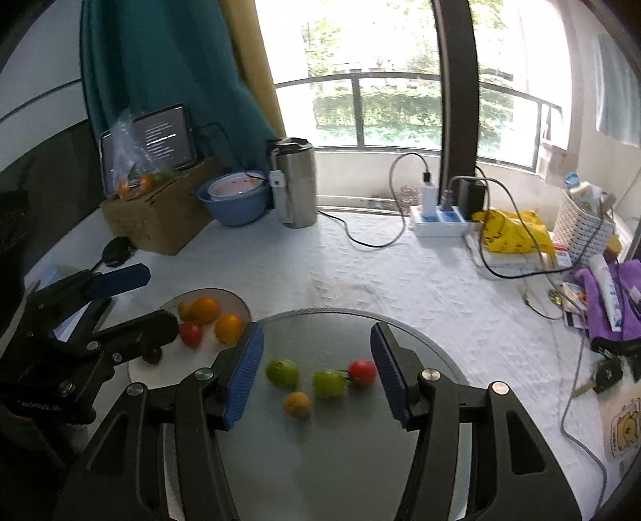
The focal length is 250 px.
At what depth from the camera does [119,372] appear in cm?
23.1

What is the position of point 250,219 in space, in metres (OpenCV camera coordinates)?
(-0.136, -0.087, 0.489)

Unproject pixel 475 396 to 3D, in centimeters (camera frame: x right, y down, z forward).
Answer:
(5.6, 4.8, 6.4)

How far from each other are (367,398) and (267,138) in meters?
0.433

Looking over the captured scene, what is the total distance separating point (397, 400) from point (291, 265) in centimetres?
31.6

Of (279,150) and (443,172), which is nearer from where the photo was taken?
(279,150)

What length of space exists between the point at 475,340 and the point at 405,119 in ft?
5.953

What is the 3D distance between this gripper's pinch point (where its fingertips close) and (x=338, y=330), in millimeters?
153

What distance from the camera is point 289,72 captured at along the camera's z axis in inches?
60.93

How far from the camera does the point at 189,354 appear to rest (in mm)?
255

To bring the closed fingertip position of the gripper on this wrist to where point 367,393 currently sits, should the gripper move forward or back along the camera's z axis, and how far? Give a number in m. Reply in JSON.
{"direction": "forward", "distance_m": 0.078}

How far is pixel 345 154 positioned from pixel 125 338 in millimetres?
1933

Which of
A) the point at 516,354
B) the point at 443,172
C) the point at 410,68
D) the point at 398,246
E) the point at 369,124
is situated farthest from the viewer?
the point at 369,124

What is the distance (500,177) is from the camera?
1.450 metres

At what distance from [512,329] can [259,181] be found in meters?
0.525

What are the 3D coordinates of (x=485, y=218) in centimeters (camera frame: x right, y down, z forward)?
(25.1, -6.5, 30.1)

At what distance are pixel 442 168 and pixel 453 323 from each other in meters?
0.363

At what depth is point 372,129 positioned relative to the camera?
1671mm

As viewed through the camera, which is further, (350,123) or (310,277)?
(350,123)

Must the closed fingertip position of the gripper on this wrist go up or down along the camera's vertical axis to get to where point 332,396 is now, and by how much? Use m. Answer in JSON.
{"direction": "down", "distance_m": 0.092}

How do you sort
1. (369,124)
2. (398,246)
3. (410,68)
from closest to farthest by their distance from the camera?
(398,246) < (410,68) < (369,124)

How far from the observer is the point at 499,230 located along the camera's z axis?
0.291 m

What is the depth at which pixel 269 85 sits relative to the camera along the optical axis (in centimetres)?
36.1

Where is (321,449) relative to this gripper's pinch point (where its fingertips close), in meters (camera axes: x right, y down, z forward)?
(0.003, 0.126, 0.039)

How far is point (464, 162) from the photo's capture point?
40.3 centimetres

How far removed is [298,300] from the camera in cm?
32.1

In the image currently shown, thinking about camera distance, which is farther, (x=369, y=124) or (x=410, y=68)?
(x=369, y=124)
